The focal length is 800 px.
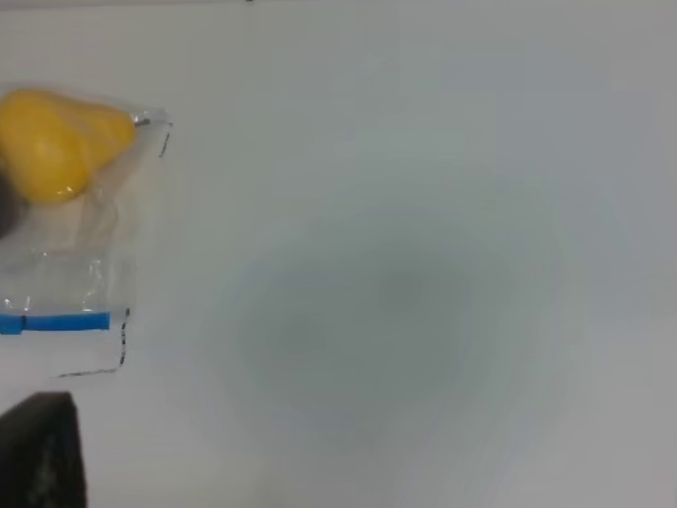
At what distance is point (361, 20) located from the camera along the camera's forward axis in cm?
65.9

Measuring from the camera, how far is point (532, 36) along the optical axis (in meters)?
0.63

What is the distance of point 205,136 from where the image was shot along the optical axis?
57.7cm

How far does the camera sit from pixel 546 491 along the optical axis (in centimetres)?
39.1

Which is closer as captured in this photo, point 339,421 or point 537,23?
point 339,421

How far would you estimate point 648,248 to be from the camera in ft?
1.59

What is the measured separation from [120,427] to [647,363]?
0.925 ft

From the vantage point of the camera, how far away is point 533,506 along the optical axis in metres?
0.39

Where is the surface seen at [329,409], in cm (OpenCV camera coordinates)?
(-0.4, 8.2, 42.8)

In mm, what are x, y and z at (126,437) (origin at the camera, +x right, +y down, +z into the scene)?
(-110, 95, 427)

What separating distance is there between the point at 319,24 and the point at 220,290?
0.28 meters

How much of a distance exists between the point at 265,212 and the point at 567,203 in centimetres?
19.5

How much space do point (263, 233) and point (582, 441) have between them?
8.95 inches

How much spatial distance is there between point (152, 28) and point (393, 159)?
0.26m

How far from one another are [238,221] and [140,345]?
0.342 feet

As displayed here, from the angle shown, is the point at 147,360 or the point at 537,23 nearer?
the point at 147,360

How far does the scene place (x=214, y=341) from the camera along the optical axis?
46.1cm

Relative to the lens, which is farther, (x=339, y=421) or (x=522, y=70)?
(x=522, y=70)

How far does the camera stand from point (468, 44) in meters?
0.63

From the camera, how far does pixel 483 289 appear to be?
47.2 cm

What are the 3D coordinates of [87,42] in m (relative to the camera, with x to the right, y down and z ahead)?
(-0.203, -0.171, 0.661)
